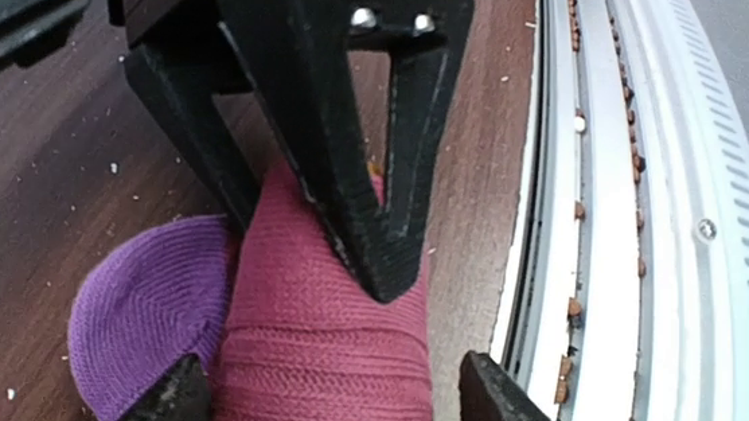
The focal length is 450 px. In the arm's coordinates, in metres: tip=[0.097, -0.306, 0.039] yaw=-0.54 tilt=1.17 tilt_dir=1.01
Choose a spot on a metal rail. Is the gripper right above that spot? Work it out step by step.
Metal rail: at (616, 148)
Spot straight below the gripper: (334, 376)
Error right in the picture ≈ 0.130 m
Error up in the picture ≈ 0.095 m
Picture right, in the arm's axes = (cos(yaw), sin(yaw)) = (cos(-0.54), sin(-0.54)) = (0.858, -0.514)
Picture up, in the arm's axes = (-sin(yaw), cos(yaw)) = (0.514, 0.858)
Move = error right × picture right + error up × picture up = 0.130 × (0.858, -0.514) + 0.095 × (0.514, 0.858) = (0.160, 0.015) m
Target = tip + move = (0.097, -0.306) + (0.160, 0.015) = (0.257, -0.291) m
Distance to move = √(0.160² + 0.015²) = 0.161 m
Lined up (within 0.02 m)? 0.161 ≥ 0.02, so no
